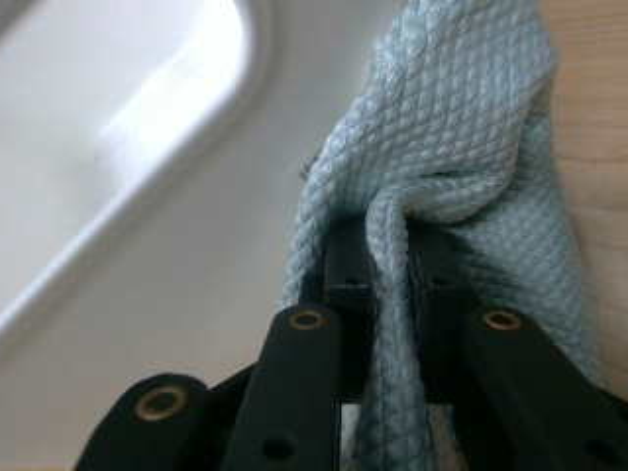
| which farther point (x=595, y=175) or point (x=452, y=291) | Point (x=595, y=175). |
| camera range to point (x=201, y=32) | 10.2 in. |
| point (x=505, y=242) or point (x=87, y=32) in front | Point (x=505, y=242). |
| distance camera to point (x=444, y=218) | 3.8 in. |
